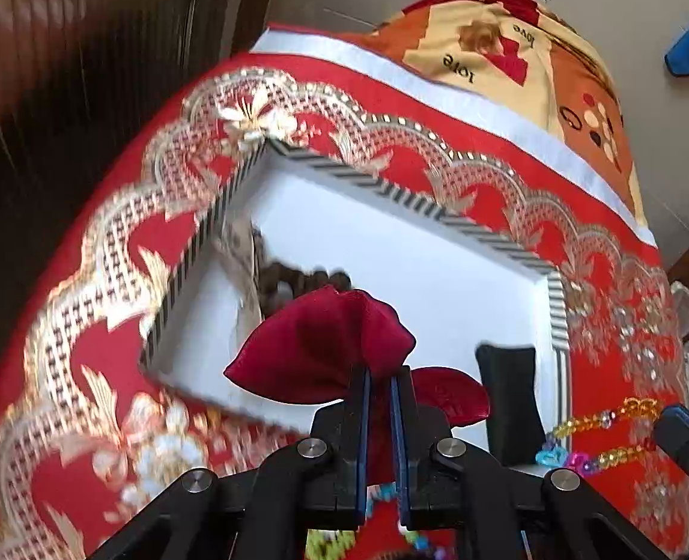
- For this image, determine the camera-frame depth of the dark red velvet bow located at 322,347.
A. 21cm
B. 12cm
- B.
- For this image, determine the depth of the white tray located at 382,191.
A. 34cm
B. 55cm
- A.
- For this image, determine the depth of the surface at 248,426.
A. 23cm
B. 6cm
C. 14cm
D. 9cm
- A.
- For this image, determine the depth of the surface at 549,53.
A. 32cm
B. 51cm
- B.
